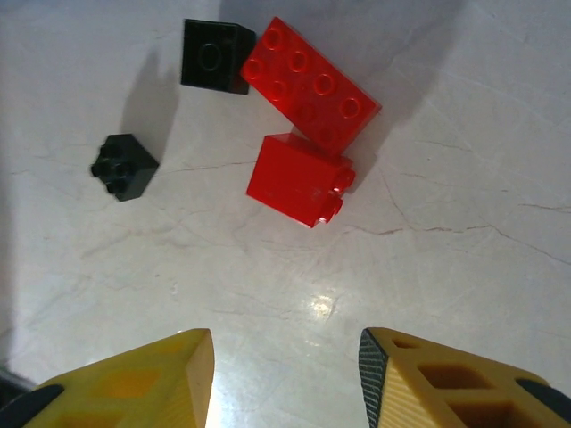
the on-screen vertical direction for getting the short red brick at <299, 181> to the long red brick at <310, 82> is up
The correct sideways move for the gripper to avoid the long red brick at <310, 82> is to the left.
